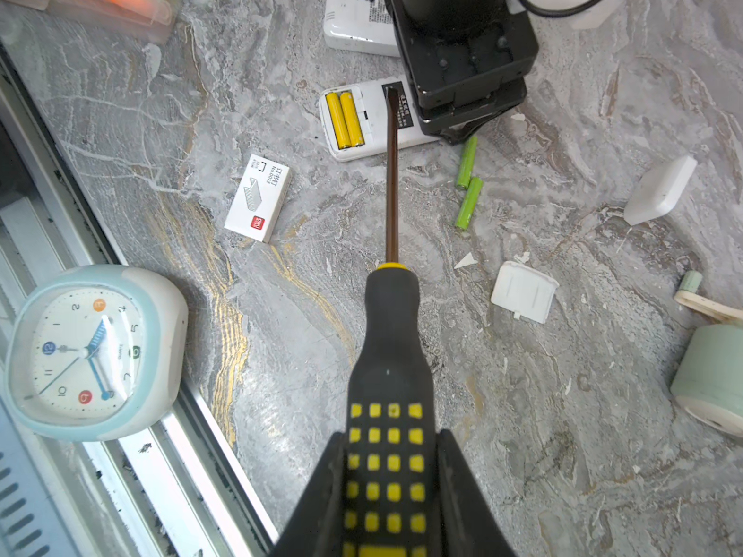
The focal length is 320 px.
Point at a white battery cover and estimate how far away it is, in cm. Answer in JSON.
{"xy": [524, 292], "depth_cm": 26.0}
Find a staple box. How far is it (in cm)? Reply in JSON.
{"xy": [257, 198], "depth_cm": 23.6}
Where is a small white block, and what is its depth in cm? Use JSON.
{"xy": [660, 188], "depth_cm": 25.3}
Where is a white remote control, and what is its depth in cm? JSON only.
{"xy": [378, 123], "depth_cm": 25.2}
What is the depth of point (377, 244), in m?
0.256
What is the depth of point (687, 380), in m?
0.240
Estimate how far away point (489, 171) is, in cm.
27.2
